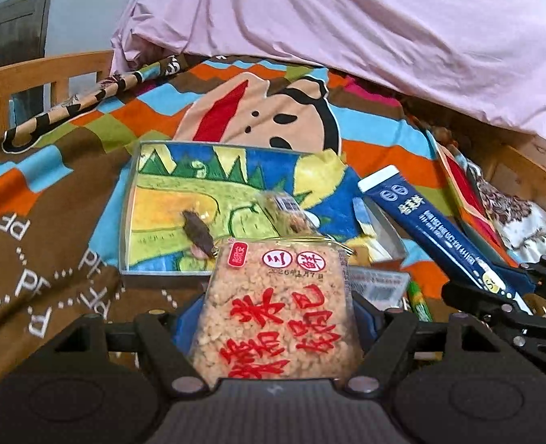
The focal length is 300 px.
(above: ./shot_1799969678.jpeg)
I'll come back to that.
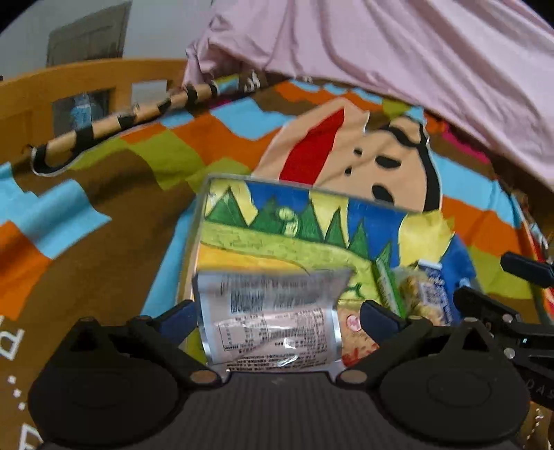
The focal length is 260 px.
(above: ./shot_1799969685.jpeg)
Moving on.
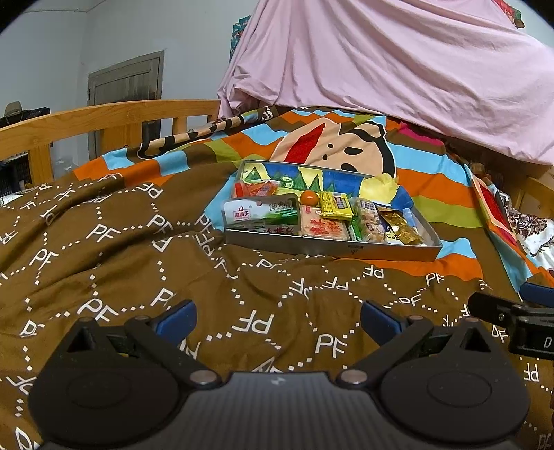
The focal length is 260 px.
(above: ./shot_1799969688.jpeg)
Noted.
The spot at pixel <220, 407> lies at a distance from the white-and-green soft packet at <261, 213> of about 282 mm.
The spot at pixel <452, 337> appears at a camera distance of 69 mm.
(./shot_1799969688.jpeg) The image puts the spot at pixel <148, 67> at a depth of 1175 mm.
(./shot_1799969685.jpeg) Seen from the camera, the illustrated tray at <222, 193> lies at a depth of 277 mm.
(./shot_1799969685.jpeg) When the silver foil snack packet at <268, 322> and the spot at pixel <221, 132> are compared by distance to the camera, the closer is the silver foil snack packet at <268, 322>.
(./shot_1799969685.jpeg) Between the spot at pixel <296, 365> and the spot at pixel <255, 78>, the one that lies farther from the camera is the spot at pixel <255, 78>.
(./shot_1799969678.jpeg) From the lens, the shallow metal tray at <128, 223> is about 322 mm away.
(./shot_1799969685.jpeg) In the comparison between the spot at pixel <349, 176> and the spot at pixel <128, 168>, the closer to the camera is the spot at pixel <128, 168>.
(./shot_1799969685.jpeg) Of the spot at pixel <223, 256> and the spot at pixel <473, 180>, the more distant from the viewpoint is the spot at pixel <473, 180>.
